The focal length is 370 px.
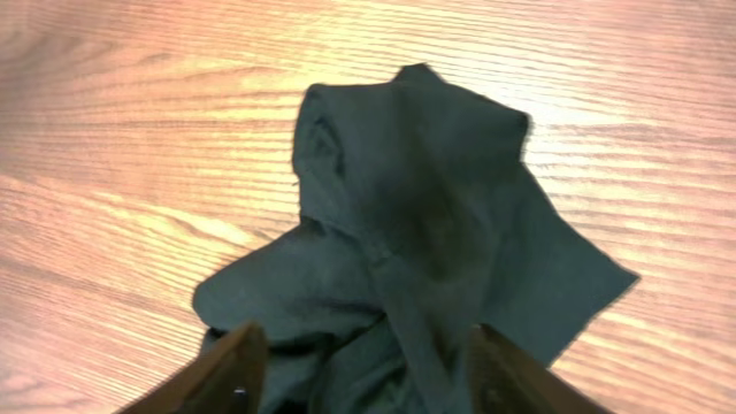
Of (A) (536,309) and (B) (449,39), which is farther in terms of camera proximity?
(B) (449,39)

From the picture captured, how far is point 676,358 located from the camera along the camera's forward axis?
0.746 feet

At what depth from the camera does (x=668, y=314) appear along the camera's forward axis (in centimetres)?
22.9

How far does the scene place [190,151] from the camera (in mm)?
283

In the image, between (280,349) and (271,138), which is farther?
(271,138)

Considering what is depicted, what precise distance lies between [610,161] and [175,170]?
0.30 m

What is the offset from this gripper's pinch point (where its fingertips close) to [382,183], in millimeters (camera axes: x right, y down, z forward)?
(11, -49, 140)

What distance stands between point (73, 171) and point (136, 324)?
0.442ft

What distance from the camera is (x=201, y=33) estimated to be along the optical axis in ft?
0.93

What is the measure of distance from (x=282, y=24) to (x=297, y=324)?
21.3cm

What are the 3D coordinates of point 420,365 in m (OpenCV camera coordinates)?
(0.034, 0.097, 0.226)

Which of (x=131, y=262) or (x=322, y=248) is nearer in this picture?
(x=322, y=248)

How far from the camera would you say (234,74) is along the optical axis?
278 millimetres

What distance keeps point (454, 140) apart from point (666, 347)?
18.3 centimetres

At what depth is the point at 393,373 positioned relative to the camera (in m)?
0.24

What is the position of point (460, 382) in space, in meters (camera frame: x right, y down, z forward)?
(0.059, 0.109, 0.229)

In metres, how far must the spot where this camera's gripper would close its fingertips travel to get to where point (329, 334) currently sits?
0.16

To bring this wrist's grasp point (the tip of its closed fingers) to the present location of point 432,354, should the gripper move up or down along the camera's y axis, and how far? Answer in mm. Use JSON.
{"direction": "down", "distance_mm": 56}

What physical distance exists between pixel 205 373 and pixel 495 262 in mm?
200

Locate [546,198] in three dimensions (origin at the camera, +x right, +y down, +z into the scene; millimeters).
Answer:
(118, -5, 240)

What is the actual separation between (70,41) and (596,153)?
407mm

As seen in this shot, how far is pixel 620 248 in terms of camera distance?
233 millimetres

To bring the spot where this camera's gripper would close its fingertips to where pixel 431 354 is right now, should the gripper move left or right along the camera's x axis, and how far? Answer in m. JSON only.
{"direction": "right", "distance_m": 0.041}

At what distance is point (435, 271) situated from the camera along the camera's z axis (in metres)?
0.23

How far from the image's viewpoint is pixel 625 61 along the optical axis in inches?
9.22
